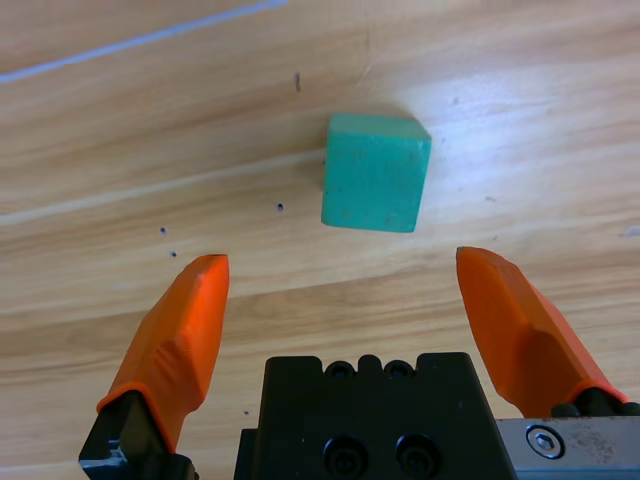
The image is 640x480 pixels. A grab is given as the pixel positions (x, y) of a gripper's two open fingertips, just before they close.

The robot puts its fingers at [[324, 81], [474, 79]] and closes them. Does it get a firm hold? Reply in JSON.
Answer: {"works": false, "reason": "slips"}

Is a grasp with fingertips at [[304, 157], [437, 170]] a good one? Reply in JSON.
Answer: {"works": true}

